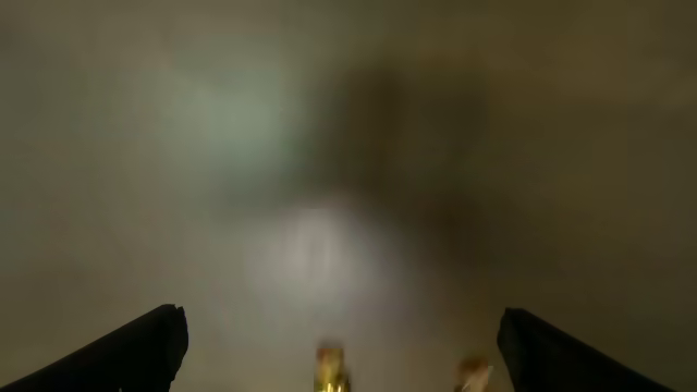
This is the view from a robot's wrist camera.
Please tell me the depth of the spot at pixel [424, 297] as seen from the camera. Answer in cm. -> 25.8
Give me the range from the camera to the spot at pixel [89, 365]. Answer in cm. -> 6.3
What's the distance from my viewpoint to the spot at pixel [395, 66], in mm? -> 244
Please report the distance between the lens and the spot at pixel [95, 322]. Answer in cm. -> 26.1
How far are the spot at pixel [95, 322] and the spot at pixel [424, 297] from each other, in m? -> 0.243
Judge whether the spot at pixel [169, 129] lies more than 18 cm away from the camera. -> Yes.
